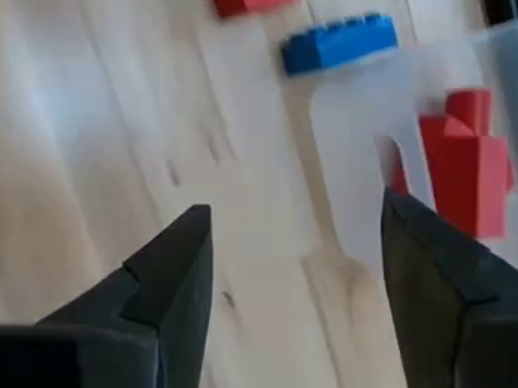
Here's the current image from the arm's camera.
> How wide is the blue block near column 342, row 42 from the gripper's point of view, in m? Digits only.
0.025
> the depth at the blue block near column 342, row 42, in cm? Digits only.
27.2
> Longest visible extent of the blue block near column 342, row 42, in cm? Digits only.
7.0
